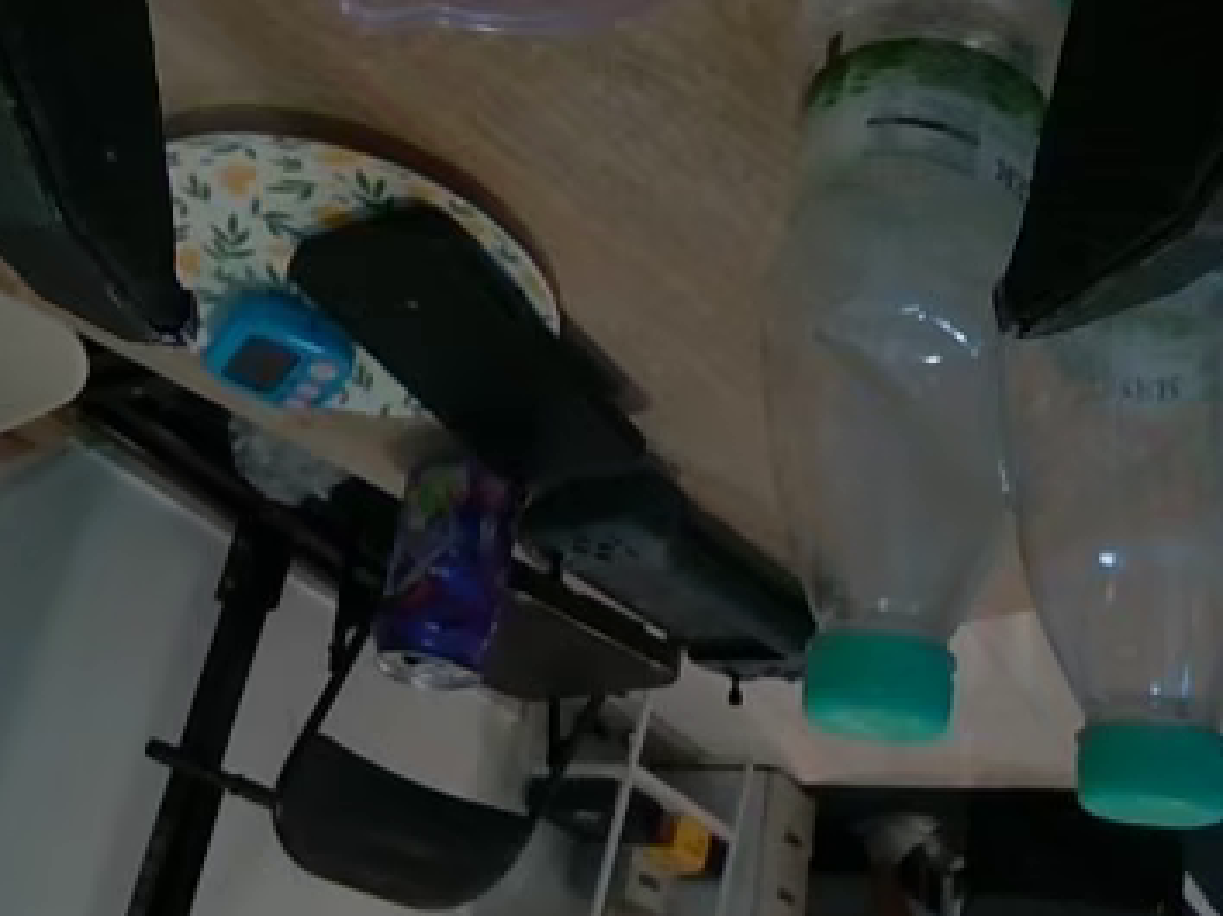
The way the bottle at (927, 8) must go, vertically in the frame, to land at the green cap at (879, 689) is down.
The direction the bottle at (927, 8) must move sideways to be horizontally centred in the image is left.
